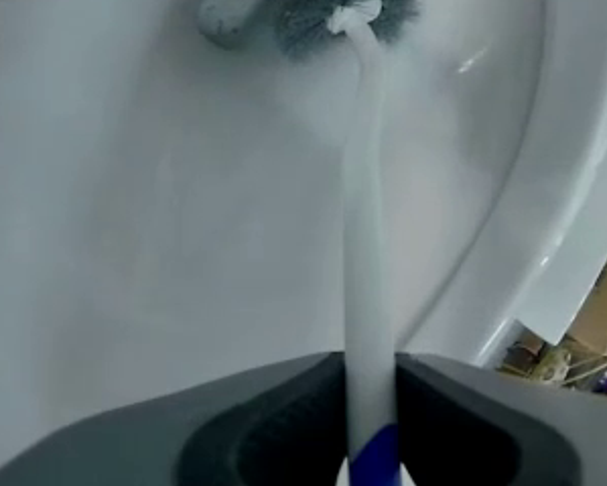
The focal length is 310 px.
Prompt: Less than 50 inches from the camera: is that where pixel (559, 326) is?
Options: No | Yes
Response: Yes

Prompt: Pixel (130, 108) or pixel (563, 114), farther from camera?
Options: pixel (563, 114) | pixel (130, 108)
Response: pixel (130, 108)

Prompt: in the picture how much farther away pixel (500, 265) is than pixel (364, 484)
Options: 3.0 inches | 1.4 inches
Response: 3.0 inches

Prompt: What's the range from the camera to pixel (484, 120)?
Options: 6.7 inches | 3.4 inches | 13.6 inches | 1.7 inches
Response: 6.7 inches

